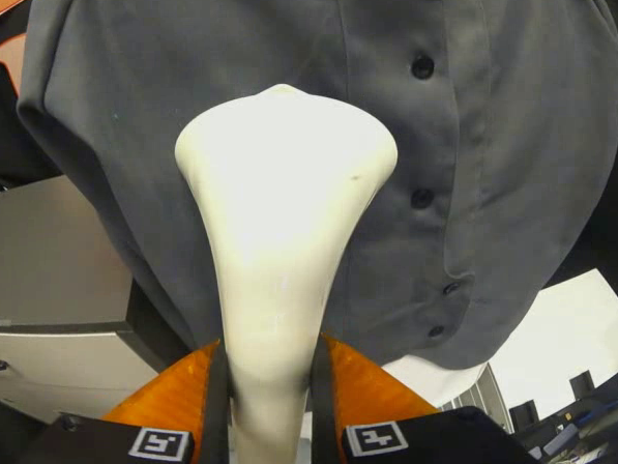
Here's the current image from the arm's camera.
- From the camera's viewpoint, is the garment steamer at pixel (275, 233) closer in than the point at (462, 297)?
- Yes
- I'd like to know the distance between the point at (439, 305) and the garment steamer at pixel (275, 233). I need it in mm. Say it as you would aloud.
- Two hundred one millimetres
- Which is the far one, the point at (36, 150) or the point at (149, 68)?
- The point at (36, 150)
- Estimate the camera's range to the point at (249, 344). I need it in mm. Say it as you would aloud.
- One hundred twenty millimetres
